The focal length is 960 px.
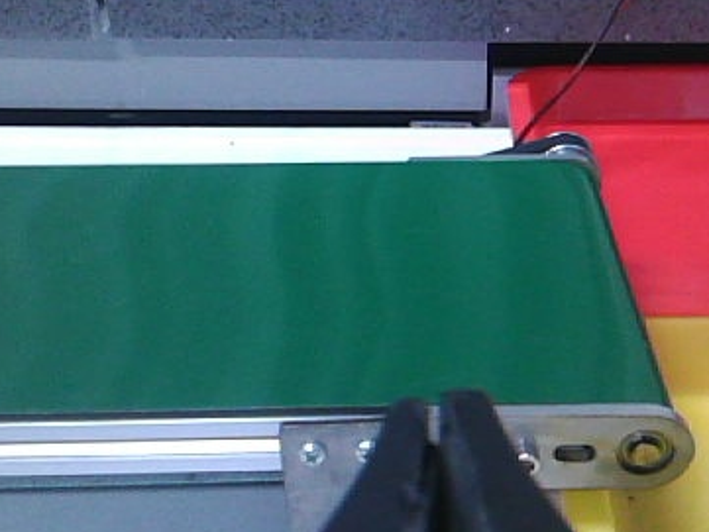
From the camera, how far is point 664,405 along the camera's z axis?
0.877ft

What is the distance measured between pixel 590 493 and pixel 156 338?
0.140 metres

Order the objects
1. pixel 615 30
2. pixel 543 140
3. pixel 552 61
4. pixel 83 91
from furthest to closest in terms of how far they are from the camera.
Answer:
pixel 83 91
pixel 552 61
pixel 615 30
pixel 543 140

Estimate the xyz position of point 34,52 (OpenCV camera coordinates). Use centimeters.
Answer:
(-19.3, -13.0, 59.9)

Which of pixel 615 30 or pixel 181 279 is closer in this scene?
pixel 181 279

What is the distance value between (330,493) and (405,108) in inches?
13.99

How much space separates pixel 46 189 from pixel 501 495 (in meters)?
0.335

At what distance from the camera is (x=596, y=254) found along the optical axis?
0.333 metres

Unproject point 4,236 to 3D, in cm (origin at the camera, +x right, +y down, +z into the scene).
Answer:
(-12.6, -1.1, 36.4)

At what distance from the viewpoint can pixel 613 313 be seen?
11.99 inches

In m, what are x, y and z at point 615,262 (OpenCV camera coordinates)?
(0.091, -0.001, 0.331)

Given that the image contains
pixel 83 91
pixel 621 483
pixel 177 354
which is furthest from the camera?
pixel 83 91

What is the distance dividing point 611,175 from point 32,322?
1.062ft

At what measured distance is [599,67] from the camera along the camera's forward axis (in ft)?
1.850

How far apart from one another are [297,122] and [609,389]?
1.225 ft

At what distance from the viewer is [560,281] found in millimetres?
321

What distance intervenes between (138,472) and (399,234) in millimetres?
123

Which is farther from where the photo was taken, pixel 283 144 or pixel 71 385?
pixel 283 144

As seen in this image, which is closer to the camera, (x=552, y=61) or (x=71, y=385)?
(x=71, y=385)

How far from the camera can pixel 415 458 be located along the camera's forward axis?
3.80 inches

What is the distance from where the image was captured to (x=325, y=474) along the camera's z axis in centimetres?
28.1

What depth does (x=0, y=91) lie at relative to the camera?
2.009 ft

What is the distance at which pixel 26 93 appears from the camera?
61.2 cm
